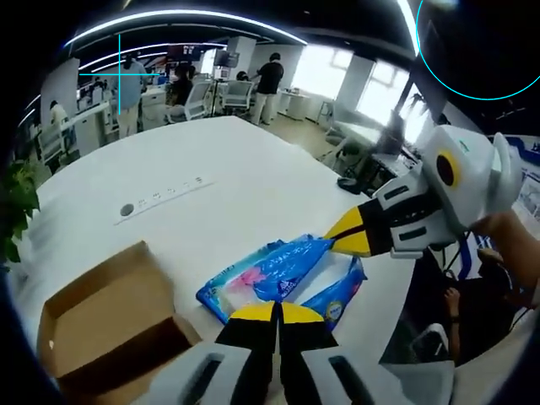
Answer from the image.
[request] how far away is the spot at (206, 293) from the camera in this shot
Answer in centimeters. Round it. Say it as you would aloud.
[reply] twenty-two centimetres
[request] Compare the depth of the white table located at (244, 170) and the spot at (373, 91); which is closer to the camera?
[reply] the white table located at (244, 170)
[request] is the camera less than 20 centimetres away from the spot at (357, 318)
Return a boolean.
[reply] false
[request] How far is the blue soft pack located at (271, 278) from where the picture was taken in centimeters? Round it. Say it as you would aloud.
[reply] fourteen centimetres
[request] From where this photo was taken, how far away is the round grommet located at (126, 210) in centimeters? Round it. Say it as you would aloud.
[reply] thirty-one centimetres
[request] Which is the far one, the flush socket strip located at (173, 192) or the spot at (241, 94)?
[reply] the spot at (241, 94)
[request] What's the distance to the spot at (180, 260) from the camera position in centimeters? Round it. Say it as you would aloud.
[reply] twenty-eight centimetres
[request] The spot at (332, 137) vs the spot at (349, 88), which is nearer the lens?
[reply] the spot at (332, 137)
